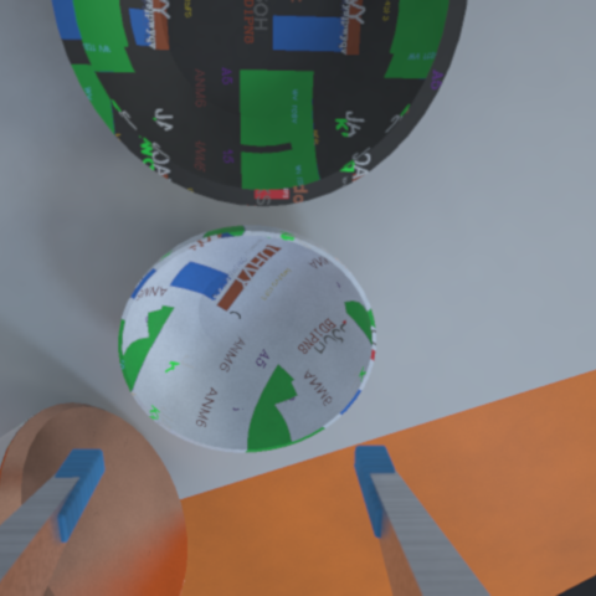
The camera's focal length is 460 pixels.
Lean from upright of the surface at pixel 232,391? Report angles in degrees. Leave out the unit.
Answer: 48
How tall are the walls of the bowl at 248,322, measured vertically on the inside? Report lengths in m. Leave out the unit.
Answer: 0.030
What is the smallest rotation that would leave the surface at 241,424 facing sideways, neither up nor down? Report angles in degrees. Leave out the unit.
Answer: 22
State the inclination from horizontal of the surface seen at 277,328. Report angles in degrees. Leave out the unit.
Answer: 0
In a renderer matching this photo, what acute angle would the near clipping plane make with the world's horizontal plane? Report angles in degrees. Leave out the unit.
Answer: 26
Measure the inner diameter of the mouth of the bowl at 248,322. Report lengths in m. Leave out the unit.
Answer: 0.081
